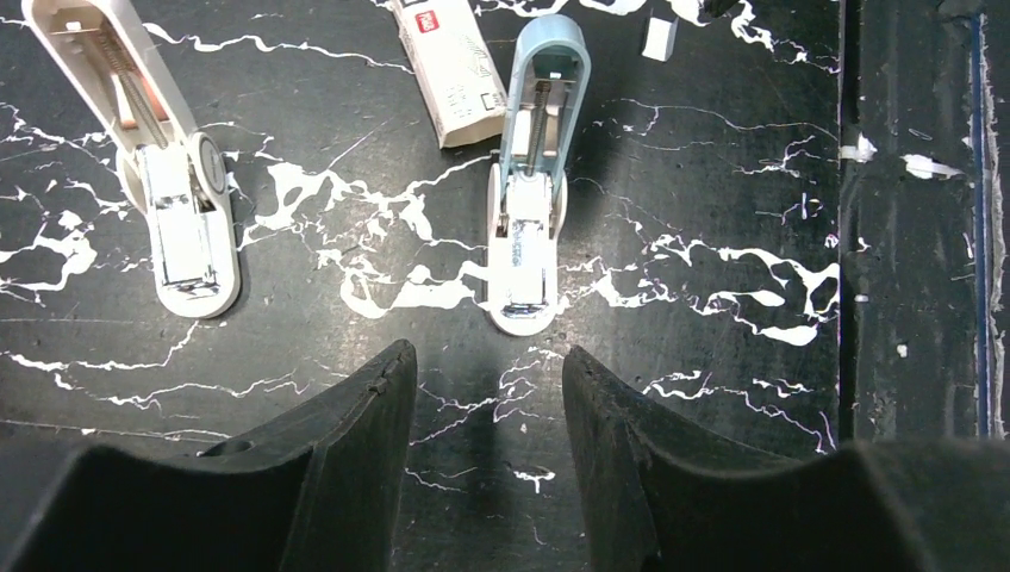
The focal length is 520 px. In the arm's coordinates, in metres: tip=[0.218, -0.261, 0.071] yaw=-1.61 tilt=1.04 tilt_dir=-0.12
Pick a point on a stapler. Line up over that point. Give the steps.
Stapler: pixel (528, 184)
Spot straight below the gripper: (470, 357)
Gap right in the image ~ 0.019 m
Gap up in the image ~ 0.065 m
Image right, in the arm's axes = (cos(yaw), sin(yaw)) = (cos(-1.61), sin(-1.61)) = (-0.039, -0.999)
Image up, in the arm's axes = (-sin(yaw), cos(yaw)) = (0.999, -0.039)
Move = gap right * image right + gap up * image up = 0.019 * (-0.039, -0.999) + 0.065 * (0.999, -0.039) = (0.064, -0.022) m
New position = tip + move = (0.218, -0.261) + (0.064, -0.022) = (0.282, -0.283) m
Distance to move = sqrt(0.064**2 + (-0.022)**2) = 0.068 m
Lined up already (within 0.02 m)? 0.068 >= 0.02, so no
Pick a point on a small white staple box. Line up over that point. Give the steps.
Small white staple box: pixel (440, 32)
Spot straight below the gripper: (470, 357)
Gap right in the image ~ -0.015 m
Gap up in the image ~ 0.126 m
Image right, in the arm's axes = (cos(yaw), sin(yaw)) = (cos(-1.61), sin(-1.61)) = (-0.039, -0.999)
Image up, in the arm's axes = (-sin(yaw), cos(yaw)) = (0.999, -0.039)
Move = gap right * image right + gap up * image up = -0.015 * (-0.039, -0.999) + 0.126 * (0.999, -0.039) = (0.126, 0.010) m
New position = tip + move = (0.218, -0.261) + (0.126, 0.010) = (0.344, -0.251) m
Distance to move = sqrt(0.126**2 + 0.010**2) = 0.126 m
Lined up already (within 0.02 m)? 0.126 >= 0.02, so no
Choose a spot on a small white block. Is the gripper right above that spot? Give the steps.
Small white block: pixel (661, 35)
Spot straight below the gripper: (470, 357)
Gap right in the image ~ 0.086 m
Gap up in the image ~ 0.147 m
Image right, in the arm's axes = (cos(yaw), sin(yaw)) = (cos(-1.61), sin(-1.61)) = (-0.039, -0.999)
Image up, in the arm's axes = (-sin(yaw), cos(yaw)) = (0.999, -0.039)
Move = gap right * image right + gap up * image up = 0.086 * (-0.039, -0.999) + 0.147 * (0.999, -0.039) = (0.143, -0.092) m
New position = tip + move = (0.218, -0.261) + (0.143, -0.092) = (0.361, -0.353) m
Distance to move = sqrt(0.143**2 + (-0.092)**2) = 0.170 m
Lined up (within 0.02 m)? 0.170 >= 0.02, so no
